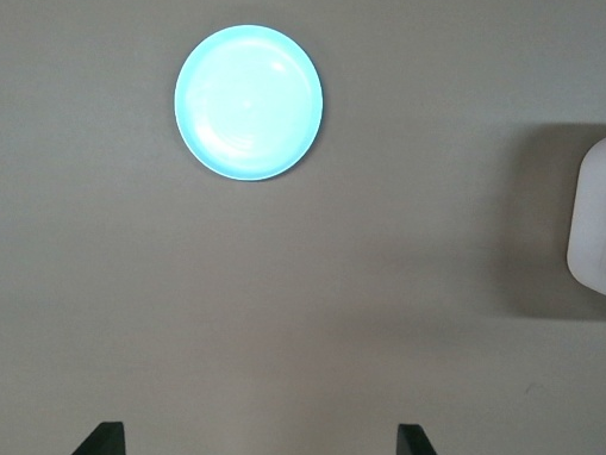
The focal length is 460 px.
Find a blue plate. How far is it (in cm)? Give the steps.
Location: (247, 92)
Endpoints: (248, 25), (248, 180)
Span in the image = 180 - 25 = 155 px
Physical span ≈ 18.5 cm
Distance = focal length · physical span / span in the image = 460 · 18.5 / 155 = 54.9 cm
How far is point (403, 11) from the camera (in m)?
0.56
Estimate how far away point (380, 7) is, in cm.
56.4
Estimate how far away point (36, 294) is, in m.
0.65
